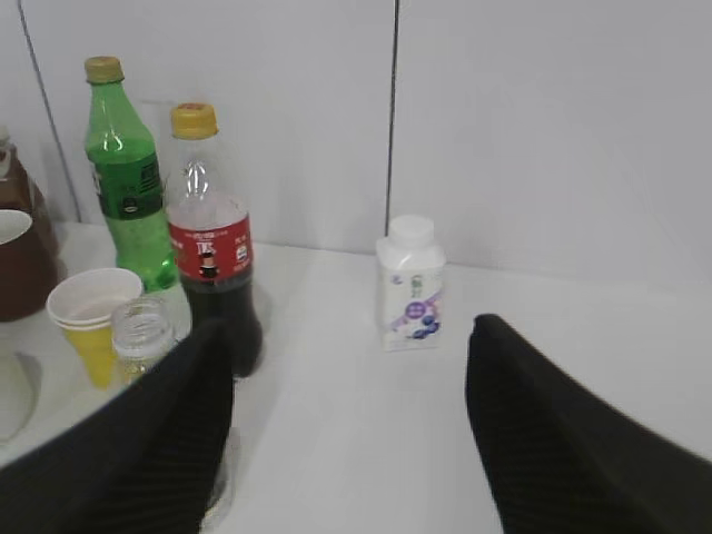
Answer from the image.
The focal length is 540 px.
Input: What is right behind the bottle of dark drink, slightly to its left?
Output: A green bottle
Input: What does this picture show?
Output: Several bottles and cups stand mostly on the left of a white surface, with a small white bottle by itself near the middle and two dark gripper fingers in the foreground.
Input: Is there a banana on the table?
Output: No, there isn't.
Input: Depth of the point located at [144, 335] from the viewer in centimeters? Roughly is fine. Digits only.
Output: 30
